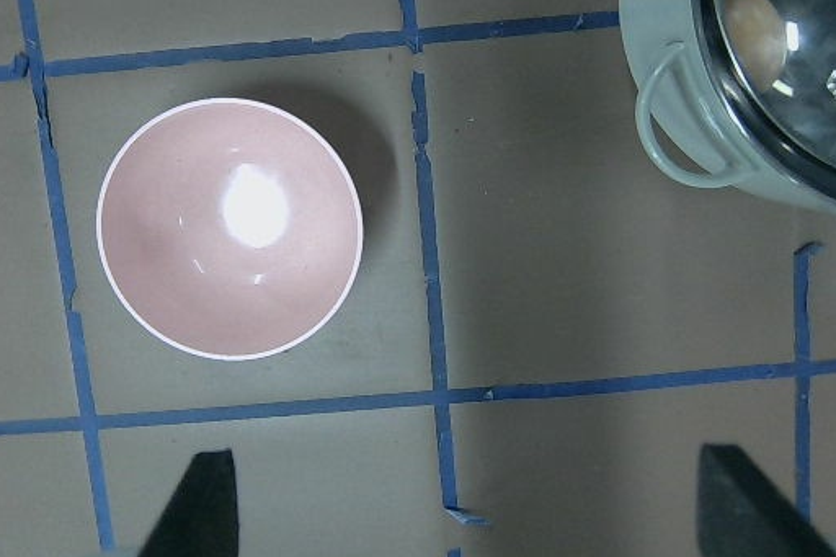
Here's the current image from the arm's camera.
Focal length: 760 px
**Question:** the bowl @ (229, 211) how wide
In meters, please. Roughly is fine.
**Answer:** approx. 0.15 metres

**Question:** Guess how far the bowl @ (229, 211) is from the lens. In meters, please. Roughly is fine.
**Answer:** approx. 0.48 metres

